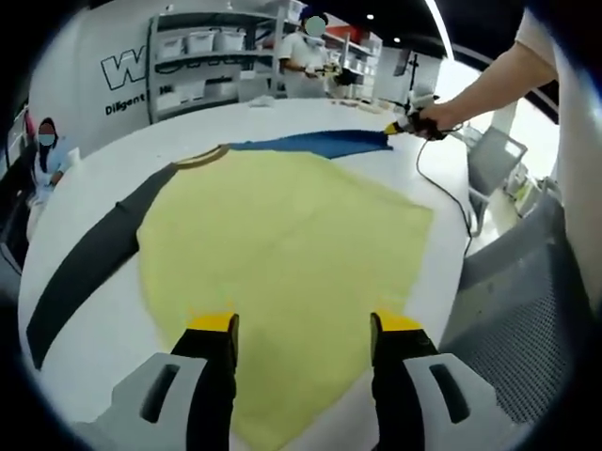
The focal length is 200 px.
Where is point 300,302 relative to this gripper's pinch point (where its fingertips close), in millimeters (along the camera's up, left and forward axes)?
(-15, 1, 38)

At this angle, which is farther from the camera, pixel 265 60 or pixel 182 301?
pixel 265 60

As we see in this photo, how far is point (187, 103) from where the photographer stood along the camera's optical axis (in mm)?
1511

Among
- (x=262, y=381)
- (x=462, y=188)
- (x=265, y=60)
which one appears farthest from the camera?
(x=265, y=60)

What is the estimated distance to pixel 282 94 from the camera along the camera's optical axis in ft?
7.288

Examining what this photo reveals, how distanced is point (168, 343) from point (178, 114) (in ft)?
7.850

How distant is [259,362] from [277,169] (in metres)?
0.284

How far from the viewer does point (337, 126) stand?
0.633 m

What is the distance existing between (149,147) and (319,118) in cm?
61.7

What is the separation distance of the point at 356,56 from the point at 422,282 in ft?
15.550

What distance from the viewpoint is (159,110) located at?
1.318m

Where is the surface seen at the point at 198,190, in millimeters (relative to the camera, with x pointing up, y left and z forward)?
(52, 157, 263)

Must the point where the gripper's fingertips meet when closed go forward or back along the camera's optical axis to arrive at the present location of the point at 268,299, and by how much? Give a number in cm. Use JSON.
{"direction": "forward", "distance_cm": 3.7}

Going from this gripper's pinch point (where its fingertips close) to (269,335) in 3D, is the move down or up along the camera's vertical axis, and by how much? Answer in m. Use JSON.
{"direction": "down", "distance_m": 0.035}

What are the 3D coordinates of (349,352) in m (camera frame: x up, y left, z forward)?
(-0.100, -0.035, 0.131)

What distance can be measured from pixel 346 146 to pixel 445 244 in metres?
0.334

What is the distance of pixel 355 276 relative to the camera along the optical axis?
0.186 m

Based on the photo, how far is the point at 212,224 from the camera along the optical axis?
0.219m

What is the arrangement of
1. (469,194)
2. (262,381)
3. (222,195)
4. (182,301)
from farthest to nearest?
1. (469,194)
2. (222,195)
3. (182,301)
4. (262,381)

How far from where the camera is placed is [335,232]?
0.231 meters

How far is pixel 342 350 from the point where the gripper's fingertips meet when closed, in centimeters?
5.8

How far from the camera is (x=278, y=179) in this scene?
0.995 feet

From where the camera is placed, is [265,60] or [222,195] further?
[265,60]

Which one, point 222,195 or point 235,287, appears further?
point 222,195

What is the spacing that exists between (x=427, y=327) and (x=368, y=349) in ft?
0.222

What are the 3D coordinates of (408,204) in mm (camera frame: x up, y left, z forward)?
(34, -170, 297)

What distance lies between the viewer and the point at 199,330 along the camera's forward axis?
78 mm
